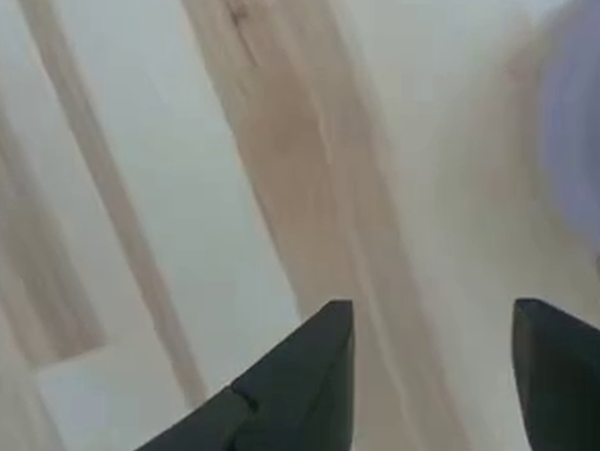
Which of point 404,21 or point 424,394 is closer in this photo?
point 404,21

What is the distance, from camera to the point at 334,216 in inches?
7.72

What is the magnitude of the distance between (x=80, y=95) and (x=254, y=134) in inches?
2.01

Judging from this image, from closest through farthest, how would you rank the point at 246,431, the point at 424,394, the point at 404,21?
1. the point at 246,431
2. the point at 404,21
3. the point at 424,394

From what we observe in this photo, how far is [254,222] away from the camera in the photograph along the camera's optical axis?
7.84 inches

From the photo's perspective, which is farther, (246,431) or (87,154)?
(87,154)

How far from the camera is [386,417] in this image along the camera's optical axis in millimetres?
208

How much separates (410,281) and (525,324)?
10.1cm

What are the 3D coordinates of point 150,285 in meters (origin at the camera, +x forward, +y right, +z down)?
(0.207, -0.044, 0.018)

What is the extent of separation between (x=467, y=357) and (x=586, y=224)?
2.16 inches

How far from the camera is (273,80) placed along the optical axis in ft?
0.623

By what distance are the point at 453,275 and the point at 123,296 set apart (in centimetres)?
10.0

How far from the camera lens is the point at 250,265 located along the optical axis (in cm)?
20.2

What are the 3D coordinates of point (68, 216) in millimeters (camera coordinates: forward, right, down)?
(205, -68, -3)

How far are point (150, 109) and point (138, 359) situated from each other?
0.077 metres

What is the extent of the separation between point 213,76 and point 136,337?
83mm

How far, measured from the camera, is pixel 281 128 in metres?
0.192

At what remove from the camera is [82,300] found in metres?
0.210

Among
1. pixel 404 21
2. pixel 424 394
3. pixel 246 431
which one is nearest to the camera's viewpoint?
pixel 246 431

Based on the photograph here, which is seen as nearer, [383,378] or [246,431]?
[246,431]

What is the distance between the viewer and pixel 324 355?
81mm

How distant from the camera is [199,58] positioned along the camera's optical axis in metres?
0.191

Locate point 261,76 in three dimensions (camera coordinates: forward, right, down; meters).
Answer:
(0.190, -0.011, -0.042)
